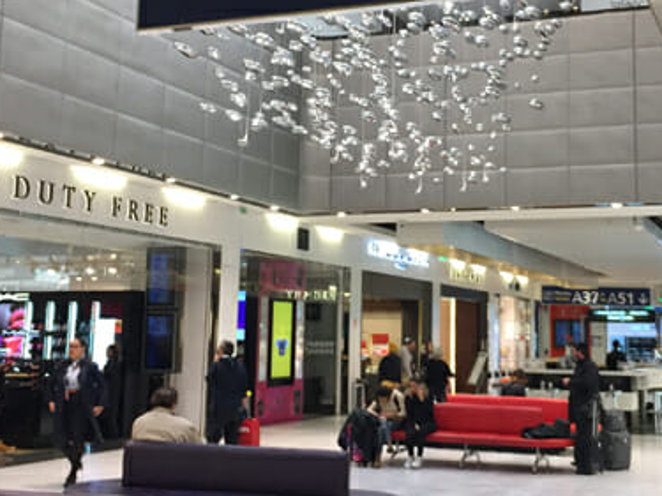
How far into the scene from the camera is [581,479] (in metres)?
11.8

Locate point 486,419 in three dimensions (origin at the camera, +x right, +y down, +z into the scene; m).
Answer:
(2.03, 2.23, 13.13)

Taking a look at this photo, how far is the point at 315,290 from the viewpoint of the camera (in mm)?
20127

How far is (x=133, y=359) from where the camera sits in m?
15.0

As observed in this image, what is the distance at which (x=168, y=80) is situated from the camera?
14400 mm

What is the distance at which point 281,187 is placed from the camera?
1704cm

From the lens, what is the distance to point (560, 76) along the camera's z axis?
50.9 ft

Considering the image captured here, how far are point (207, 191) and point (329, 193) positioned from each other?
2805 millimetres

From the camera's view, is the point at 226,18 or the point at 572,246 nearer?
the point at 226,18

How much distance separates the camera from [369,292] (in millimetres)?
22345

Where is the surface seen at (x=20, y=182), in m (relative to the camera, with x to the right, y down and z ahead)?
(-3.74, -0.80, 12.26)

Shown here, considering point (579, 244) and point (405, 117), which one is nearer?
point (405, 117)

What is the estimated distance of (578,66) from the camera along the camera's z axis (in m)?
15.4

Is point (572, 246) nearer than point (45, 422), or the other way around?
point (45, 422)

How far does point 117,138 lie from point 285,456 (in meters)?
7.00

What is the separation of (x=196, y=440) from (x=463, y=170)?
904cm

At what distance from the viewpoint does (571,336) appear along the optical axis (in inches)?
1664

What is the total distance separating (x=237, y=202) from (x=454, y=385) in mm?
14129

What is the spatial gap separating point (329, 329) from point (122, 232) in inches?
288

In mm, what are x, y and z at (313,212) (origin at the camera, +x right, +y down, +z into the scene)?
(-302, -619, 17455)

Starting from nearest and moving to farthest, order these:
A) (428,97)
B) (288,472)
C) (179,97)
(288,472) < (428,97) < (179,97)

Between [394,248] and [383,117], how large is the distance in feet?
24.1

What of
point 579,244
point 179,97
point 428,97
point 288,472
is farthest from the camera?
point 579,244
